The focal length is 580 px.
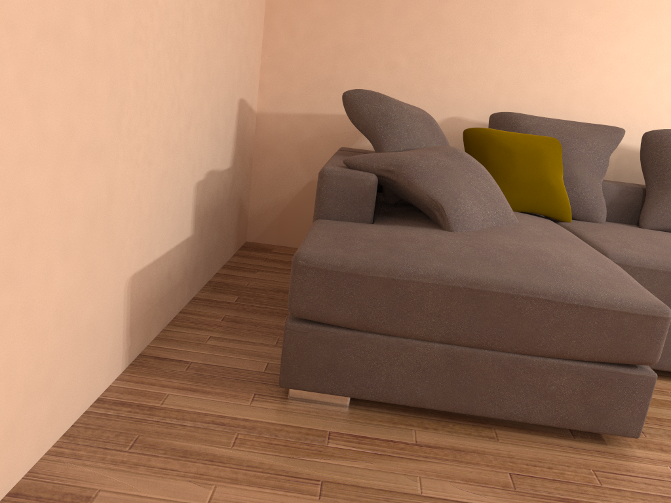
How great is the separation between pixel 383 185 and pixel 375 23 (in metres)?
1.54

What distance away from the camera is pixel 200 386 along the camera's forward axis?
2.10 metres

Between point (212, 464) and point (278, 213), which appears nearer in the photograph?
point (212, 464)

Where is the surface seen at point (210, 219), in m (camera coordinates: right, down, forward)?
(-0.66, -0.17, 3.06)

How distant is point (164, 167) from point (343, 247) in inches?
31.7

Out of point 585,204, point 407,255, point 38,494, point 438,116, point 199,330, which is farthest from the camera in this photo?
point 438,116

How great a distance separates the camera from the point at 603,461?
1.93 m

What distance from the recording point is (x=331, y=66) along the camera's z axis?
377 cm

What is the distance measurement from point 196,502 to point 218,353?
887 mm

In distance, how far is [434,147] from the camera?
2.79 metres

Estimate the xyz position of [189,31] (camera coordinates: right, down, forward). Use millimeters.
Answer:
(-593, -897, 2363)

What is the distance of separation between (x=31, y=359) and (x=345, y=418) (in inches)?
39.5

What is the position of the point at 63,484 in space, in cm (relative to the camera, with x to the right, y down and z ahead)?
(-72, 61, 153)

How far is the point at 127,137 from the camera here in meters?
1.90

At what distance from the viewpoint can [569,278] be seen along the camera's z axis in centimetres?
198

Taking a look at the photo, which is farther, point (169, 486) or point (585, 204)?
point (585, 204)

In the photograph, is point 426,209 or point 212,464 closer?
point 212,464

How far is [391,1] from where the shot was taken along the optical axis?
11.9 feet

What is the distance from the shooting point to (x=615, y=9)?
356cm

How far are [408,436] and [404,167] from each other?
112 cm

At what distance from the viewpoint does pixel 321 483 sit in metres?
1.65

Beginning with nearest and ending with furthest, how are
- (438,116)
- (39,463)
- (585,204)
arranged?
(39,463)
(585,204)
(438,116)

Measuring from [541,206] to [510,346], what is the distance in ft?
4.67
